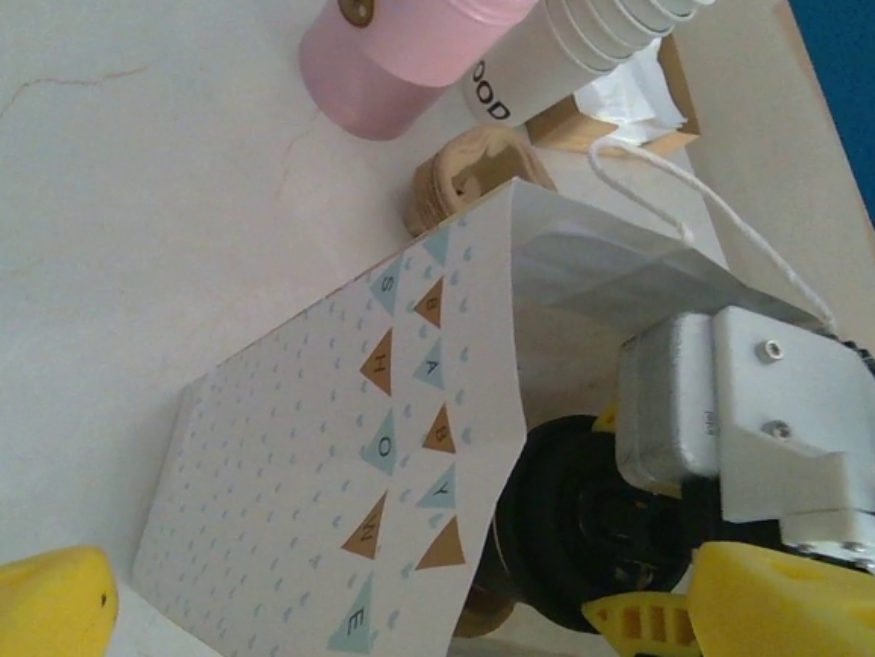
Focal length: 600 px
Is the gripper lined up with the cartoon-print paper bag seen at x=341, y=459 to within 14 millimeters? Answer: no
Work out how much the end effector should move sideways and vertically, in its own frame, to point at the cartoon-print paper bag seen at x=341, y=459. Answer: Shift 15 millimeters to the left and 21 millimeters down.
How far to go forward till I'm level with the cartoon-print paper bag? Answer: 60 millimeters along the approach axis.
